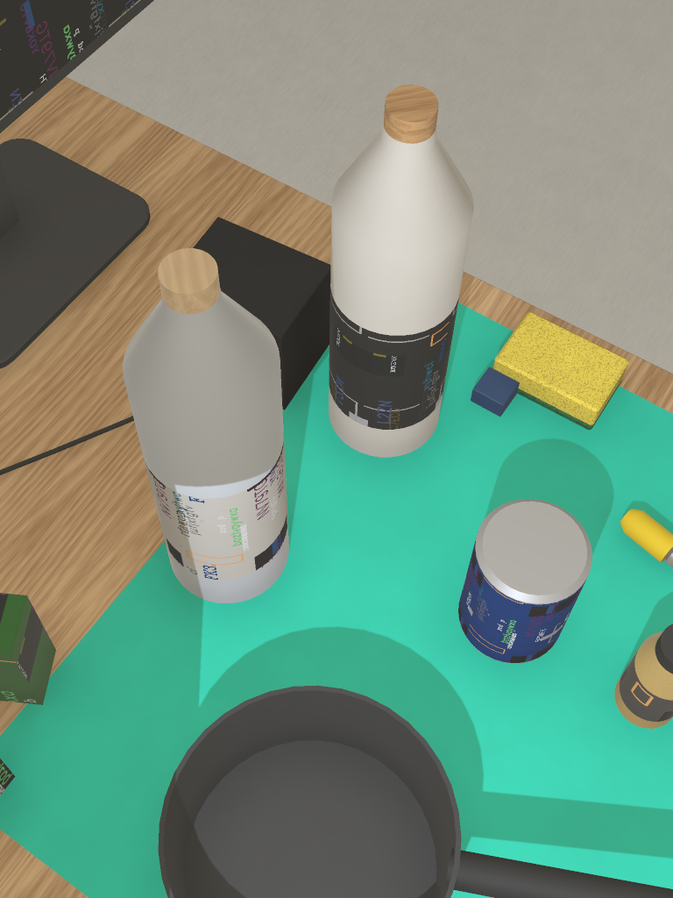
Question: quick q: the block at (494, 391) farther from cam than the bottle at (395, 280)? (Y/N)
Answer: Y

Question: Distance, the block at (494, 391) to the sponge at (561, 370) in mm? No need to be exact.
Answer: 54

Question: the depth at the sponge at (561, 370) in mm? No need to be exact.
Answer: 883

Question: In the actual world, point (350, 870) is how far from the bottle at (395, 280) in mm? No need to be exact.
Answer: 370

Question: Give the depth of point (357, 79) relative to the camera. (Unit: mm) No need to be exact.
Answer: 2434

